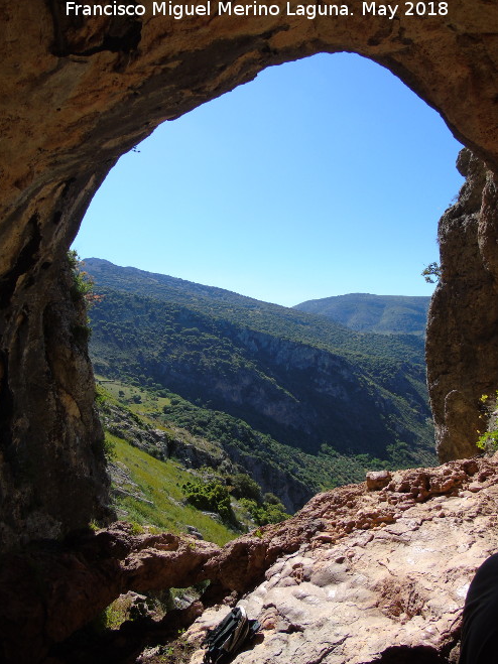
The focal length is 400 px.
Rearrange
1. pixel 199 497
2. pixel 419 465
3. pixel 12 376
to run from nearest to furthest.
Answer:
pixel 12 376 < pixel 199 497 < pixel 419 465

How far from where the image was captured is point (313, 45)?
739 centimetres

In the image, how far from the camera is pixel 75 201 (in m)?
8.65

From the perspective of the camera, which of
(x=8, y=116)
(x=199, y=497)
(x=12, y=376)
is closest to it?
(x=8, y=116)

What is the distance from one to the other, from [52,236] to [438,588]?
30.0 ft

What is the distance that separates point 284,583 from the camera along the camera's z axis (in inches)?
253

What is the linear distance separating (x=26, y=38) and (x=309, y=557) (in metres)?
8.55

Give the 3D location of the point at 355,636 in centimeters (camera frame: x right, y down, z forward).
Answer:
(125, 359, 467)

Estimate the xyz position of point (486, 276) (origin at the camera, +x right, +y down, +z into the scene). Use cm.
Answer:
(821, -192, 1370)

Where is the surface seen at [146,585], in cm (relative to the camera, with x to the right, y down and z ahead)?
(-211, 524, 814)

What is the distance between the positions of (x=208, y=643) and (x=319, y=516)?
2801 millimetres

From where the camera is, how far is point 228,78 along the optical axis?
7.44 m

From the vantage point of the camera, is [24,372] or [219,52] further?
[24,372]

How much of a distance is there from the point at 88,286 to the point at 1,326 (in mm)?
7680

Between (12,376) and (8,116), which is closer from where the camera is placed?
(8,116)

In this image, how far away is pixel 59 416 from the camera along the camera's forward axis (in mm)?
12514

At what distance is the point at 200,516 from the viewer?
24928 mm

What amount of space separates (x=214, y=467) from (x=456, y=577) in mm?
41803

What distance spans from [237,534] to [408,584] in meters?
22.5

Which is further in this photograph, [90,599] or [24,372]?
[24,372]

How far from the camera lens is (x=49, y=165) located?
6694 mm

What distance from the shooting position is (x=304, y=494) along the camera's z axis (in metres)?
58.6

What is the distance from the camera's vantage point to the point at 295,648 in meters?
4.97
